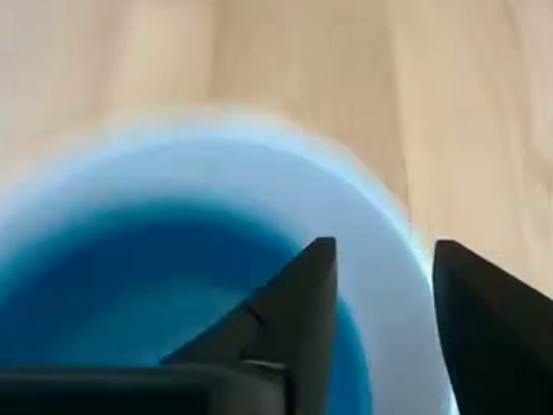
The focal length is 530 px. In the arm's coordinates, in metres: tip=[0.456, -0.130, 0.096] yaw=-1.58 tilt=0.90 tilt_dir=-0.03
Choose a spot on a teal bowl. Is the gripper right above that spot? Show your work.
Teal bowl: at (99, 298)
Going straight down, the gripper lands at: (369, 314)
Offset right in the picture ~ -0.079 m
Offset up in the picture ~ 0.007 m
Picture right, in the arm's axes = (cos(yaw), sin(yaw)) = (cos(-1.58), sin(-1.58)) = (-0.009, -1.000)
Picture up, in the arm's axes = (-sin(yaw), cos(yaw)) = (1.000, -0.009)
Move = offset right * picture right + offset up * picture up = -0.079 * (-0.009, -1.000) + 0.007 * (1.000, -0.009) = (0.008, 0.079) m
New position = tip + move = (0.456, -0.130) + (0.008, 0.079) = (0.464, -0.051) m
Distance to move = sqrt(0.008**2 + 0.079**2) = 0.079 m
Lined up (within 0.02 m)? 0.079 >= 0.02, so no
